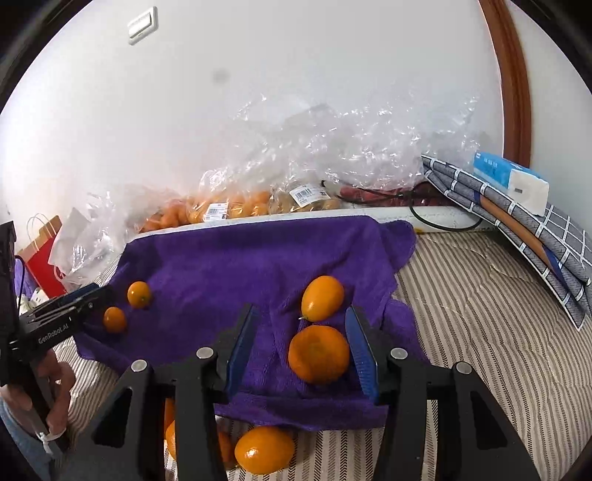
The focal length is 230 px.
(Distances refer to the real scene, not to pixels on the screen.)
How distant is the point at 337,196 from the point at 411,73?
0.968ft

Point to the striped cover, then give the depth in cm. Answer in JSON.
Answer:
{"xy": [463, 315], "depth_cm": 16.2}

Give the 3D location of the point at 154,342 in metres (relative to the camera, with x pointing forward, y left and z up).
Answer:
(0.184, 0.148, -0.092)

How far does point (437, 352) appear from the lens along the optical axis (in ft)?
0.464

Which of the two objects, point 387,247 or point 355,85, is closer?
point 387,247

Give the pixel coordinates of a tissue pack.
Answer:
(511, 181)

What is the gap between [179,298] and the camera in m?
0.234

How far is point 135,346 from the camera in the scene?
7.08 inches

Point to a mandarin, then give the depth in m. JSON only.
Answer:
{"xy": [319, 354], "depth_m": 0.128}

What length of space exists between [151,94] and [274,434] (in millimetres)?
593

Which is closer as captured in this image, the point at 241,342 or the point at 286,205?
the point at 241,342

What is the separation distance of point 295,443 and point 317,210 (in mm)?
275

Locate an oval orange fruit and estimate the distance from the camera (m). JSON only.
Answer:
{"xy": [322, 298], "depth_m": 0.175}

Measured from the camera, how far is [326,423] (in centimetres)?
10.3

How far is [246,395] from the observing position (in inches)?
4.31

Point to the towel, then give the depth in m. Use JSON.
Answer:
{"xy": [241, 266], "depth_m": 0.264}

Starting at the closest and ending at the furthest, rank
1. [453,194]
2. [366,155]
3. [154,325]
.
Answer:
1. [154,325]
2. [453,194]
3. [366,155]

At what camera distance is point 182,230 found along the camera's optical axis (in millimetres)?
309

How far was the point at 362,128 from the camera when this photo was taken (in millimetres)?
325

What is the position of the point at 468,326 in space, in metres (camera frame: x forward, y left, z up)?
(0.151, -0.147, -0.065)

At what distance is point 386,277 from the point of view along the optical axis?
172mm

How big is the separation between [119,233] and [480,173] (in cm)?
63.7
